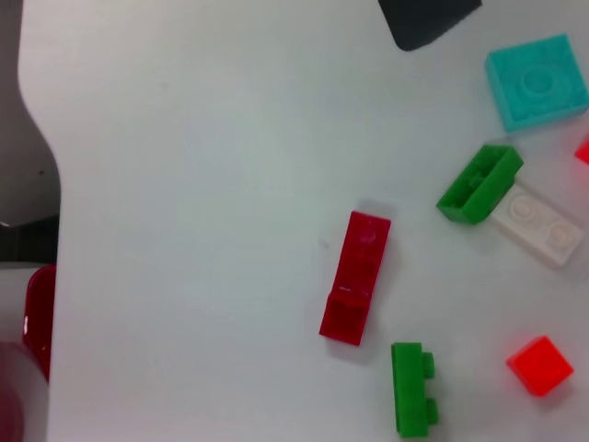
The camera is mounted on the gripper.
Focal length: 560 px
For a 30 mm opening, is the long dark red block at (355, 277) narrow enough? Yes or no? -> Yes.
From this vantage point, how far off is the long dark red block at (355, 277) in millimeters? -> 211 mm.
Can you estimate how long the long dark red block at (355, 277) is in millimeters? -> 49 mm.
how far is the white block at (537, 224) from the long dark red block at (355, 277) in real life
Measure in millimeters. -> 70 mm.
